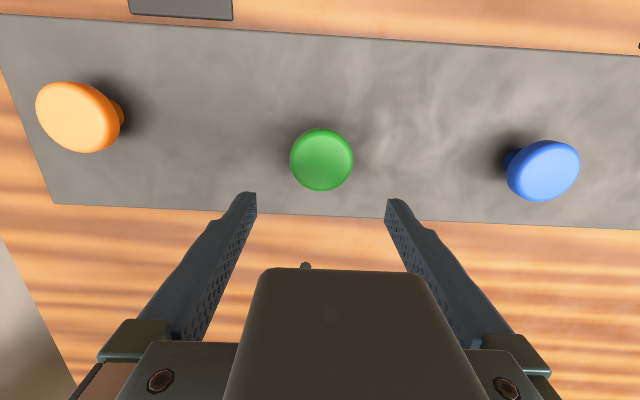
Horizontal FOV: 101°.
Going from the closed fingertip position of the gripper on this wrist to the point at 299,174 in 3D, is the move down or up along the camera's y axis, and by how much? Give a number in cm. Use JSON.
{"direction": "up", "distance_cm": 2.2}

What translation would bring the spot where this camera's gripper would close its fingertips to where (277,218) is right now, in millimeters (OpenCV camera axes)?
(-41, 13, 79)

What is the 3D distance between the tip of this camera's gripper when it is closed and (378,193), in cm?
7.9

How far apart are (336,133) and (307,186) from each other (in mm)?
42

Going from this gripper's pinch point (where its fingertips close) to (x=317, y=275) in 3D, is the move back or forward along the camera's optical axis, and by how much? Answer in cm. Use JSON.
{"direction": "back", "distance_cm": 12.1}

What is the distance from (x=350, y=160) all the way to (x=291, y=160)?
4.0cm

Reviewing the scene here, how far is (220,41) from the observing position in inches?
7.17

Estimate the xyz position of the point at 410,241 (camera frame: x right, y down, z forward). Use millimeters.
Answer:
(43, 19, 125)

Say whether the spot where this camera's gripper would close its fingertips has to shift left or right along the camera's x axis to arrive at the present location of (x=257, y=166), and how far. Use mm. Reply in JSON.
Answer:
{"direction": "left", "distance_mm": 52}

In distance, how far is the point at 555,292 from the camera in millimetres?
288

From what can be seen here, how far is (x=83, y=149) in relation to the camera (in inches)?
6.92

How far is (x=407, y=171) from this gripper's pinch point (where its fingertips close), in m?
0.094

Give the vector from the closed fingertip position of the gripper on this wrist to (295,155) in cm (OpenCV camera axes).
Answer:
(-1.7, -3.4, 1.0)

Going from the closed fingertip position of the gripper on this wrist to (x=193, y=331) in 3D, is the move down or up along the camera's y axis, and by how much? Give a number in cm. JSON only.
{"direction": "down", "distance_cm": 3.6}

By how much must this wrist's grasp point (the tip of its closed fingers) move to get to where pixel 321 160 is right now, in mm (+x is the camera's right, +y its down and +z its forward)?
(0, -31, 12)

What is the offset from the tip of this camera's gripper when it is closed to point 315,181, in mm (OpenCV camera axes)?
(-4, -17, 18)

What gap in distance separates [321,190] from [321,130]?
4.2 cm

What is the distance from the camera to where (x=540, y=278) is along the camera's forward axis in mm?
280

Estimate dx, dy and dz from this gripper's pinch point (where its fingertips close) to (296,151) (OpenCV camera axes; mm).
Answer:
(-17, -37, 9)

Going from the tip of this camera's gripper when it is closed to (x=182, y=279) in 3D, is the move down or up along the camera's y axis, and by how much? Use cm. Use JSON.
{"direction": "down", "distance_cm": 2.2}
